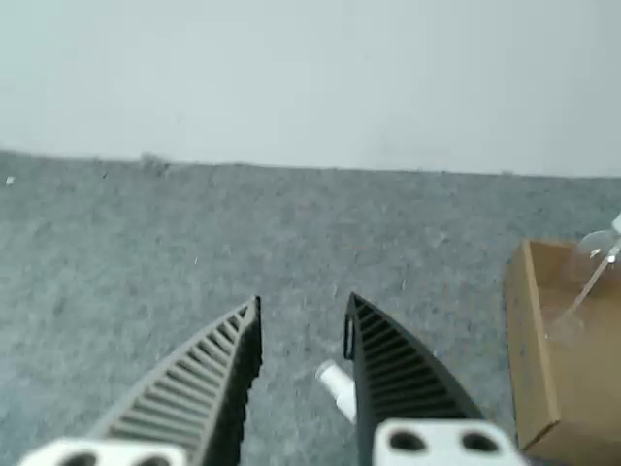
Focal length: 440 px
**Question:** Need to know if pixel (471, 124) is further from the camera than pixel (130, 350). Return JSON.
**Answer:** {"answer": true}

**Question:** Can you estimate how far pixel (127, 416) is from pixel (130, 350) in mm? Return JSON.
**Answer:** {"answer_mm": 330}

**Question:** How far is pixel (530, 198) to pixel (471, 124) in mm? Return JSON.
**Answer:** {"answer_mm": 115}

